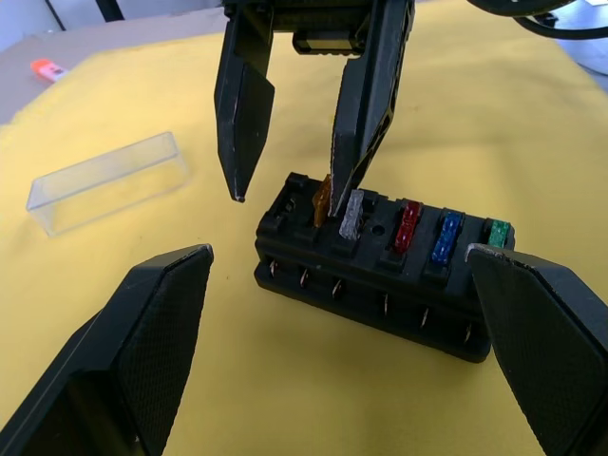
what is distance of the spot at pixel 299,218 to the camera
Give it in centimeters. 16
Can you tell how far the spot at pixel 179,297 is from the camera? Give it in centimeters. 8
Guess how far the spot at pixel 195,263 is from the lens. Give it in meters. 0.09
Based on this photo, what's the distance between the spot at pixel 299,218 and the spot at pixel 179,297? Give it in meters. 0.08
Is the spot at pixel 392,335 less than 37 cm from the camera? Yes
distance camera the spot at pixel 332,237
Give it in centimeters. 15
